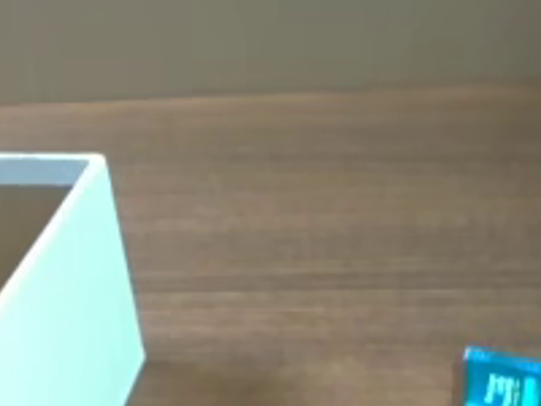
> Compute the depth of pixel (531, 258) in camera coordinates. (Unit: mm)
432 millimetres
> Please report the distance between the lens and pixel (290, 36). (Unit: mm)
609 millimetres
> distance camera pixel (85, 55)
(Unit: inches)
24.7 inches
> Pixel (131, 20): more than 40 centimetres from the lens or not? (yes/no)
yes
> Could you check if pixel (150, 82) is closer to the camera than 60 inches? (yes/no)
yes
